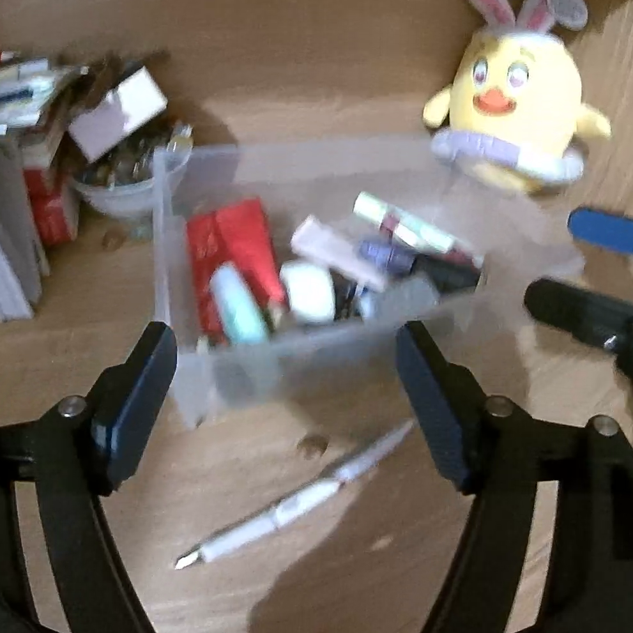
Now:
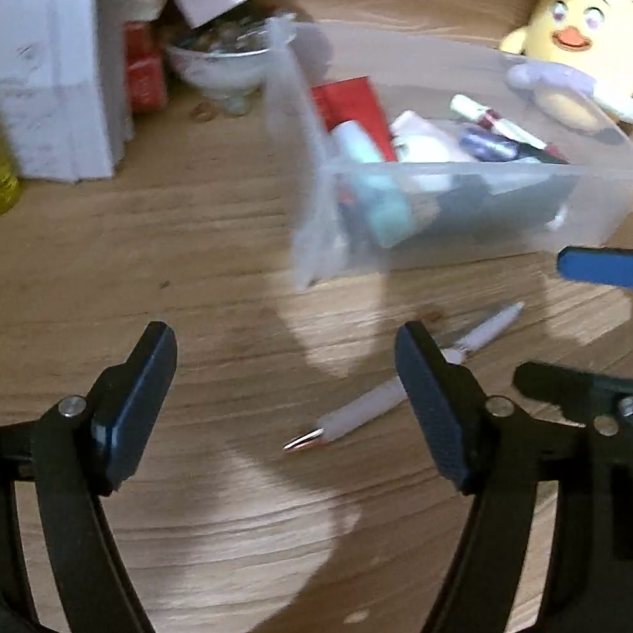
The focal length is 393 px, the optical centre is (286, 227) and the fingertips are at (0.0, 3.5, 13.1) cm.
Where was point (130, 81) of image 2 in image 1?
[38, 222]
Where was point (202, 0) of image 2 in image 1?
[95, 133]
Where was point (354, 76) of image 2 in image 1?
[245, 198]
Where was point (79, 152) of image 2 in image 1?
[0, 298]
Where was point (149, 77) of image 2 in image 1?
[54, 217]
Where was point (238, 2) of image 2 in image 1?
[129, 132]
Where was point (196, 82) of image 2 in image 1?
[102, 211]
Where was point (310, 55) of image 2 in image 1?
[200, 182]
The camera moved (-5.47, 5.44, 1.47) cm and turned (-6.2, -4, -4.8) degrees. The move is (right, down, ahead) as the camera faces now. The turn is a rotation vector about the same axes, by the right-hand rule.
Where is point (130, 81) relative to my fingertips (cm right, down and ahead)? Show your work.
Same point in image 1: (38, 222)
Lens distortion: too large to triangulate
Depth by eye: about 24.4 cm
Right of the camera: about -10.8 cm
Down from the camera: about -10.1 cm
Offset = (right, down, depth) - fingertips = (-10.8, -10.1, 24.4) - (0.0, 3.5, 13.1) = (-10.8, -13.6, 11.3) cm
Between the fingers? no
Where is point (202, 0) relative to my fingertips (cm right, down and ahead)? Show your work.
Same point in image 1: (95, 133)
Lens distortion: too large to triangulate
Depth by eye: about 24.1 cm
Right of the camera: about -5.9 cm
Down from the camera: about -16.1 cm
Offset = (right, down, depth) - fingertips = (-5.9, -16.1, 24.1) - (0.0, 3.5, 13.1) = (-5.9, -19.6, 11.0) cm
Between the fingers? no
